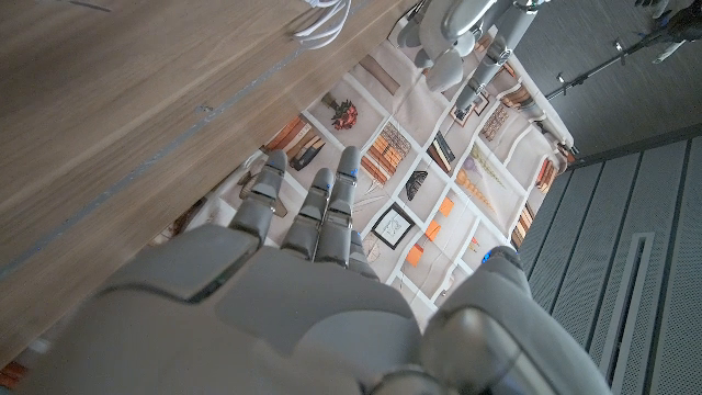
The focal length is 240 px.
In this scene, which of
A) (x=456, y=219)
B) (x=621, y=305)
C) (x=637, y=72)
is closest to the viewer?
(x=456, y=219)

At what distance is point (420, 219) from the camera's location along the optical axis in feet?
2.523

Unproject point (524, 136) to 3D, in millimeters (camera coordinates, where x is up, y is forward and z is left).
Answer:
(257, 976, -677)

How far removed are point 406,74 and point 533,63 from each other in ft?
4.828

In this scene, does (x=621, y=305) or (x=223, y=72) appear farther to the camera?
(x=621, y=305)

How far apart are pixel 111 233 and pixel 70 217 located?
0.103 m

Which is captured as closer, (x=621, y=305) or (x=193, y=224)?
(x=193, y=224)

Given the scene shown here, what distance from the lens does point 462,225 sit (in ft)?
2.703

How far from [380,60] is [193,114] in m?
0.644

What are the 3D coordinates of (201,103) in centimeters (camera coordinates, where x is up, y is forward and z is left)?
(11.9, 30.7, 19.5)

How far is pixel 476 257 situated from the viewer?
0.832 m

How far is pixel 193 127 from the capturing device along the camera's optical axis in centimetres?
33.2

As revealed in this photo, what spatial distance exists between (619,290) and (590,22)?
1.358 meters

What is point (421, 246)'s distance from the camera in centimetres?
76.3

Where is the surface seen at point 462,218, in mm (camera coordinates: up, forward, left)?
(-40, 827, -361)

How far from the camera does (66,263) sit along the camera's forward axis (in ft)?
1.093

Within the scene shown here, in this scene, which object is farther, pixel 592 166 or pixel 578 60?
pixel 592 166

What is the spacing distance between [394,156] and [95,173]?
2.135 feet

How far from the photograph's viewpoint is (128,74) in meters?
0.205

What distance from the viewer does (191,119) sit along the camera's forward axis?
314mm

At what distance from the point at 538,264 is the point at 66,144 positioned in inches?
82.35

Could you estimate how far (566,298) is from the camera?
1.349m

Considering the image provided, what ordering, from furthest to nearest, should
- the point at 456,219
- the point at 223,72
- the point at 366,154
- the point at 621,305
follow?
the point at 621,305 → the point at 456,219 → the point at 366,154 → the point at 223,72
